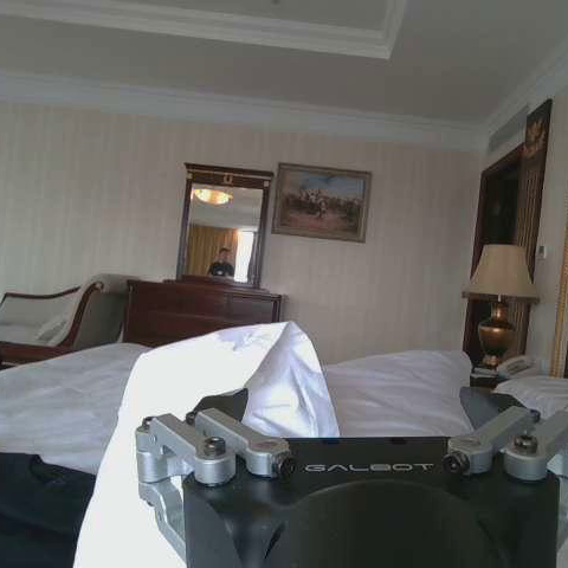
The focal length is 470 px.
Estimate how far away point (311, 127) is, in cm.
390.2
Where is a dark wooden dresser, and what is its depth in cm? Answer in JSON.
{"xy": [170, 310], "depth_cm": 343.7}
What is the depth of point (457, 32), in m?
2.62
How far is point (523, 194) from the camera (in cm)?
299.3
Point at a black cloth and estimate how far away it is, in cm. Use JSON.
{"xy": [18, 505], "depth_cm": 60.2}
